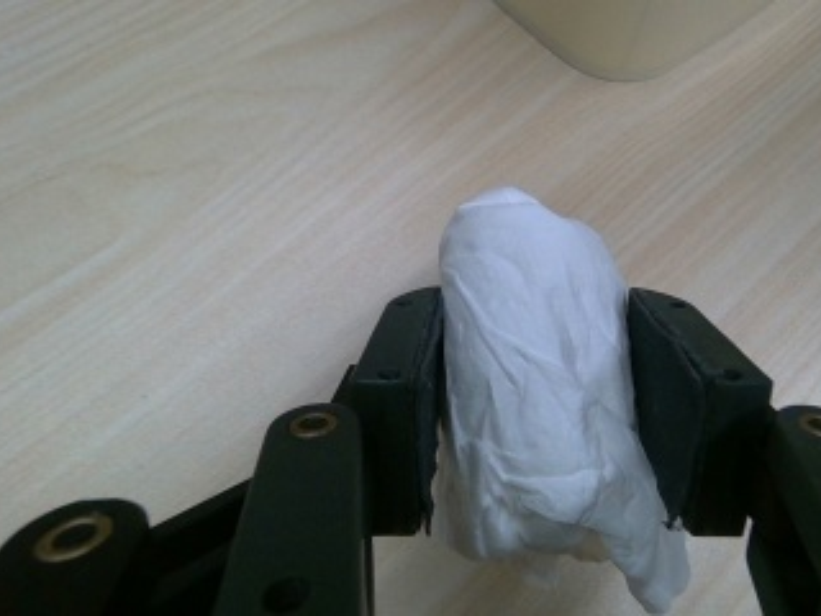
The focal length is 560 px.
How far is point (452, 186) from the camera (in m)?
0.159
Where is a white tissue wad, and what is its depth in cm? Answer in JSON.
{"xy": [545, 481], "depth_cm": 8.5}
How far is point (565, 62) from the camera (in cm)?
17.7
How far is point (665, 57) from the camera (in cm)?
17.0
